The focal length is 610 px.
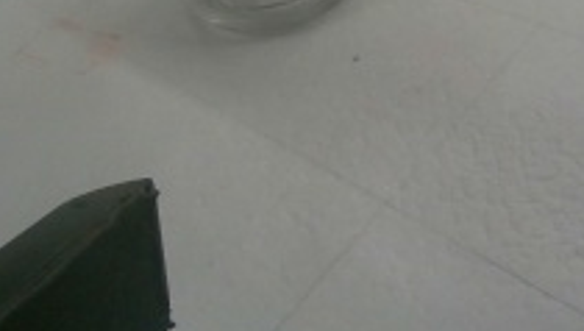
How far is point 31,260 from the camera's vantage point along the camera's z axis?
7.3cm

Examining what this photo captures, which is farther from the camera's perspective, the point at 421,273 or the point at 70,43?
the point at 70,43

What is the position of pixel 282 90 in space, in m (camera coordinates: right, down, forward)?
(-0.002, -0.028, 0.225)

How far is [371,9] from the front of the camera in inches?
9.43

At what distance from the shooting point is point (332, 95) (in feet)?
0.708

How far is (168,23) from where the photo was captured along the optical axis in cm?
27.2

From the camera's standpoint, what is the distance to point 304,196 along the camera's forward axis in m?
0.192

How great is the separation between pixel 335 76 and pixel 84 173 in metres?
0.095

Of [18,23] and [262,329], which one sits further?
[18,23]

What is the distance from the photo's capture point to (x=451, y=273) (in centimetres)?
16.1

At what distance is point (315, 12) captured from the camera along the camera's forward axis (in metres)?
0.247

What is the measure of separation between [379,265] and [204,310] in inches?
2.02

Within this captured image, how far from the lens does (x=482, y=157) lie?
0.593 ft

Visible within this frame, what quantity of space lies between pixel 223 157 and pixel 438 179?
0.245 feet

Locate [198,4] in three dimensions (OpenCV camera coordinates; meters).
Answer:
(-0.035, -0.064, 0.248)

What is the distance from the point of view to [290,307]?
170mm

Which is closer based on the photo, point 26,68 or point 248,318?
point 248,318

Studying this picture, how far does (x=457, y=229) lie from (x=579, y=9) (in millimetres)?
103

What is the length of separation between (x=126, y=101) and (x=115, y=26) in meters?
0.051

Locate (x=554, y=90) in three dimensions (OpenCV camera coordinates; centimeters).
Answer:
(8.7, -2.5, 18.8)

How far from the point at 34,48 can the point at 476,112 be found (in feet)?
0.652
